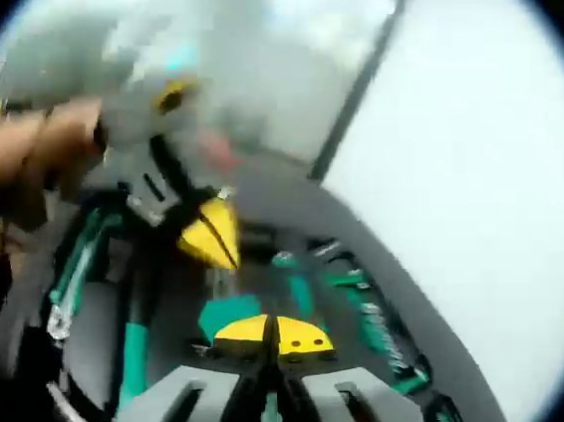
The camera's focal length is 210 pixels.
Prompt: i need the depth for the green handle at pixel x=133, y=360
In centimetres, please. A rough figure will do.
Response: About 8 centimetres.

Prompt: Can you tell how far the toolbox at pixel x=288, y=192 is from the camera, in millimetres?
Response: 506 millimetres, roughly.

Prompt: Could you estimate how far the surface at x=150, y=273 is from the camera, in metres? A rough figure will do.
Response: I'd say 0.14 metres.

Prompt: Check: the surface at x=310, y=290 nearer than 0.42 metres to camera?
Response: yes

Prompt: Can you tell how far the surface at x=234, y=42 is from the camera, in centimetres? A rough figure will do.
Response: Estimated at 53 centimetres.

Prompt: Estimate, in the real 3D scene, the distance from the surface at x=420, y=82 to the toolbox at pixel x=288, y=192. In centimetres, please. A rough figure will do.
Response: That's roughly 51 centimetres.

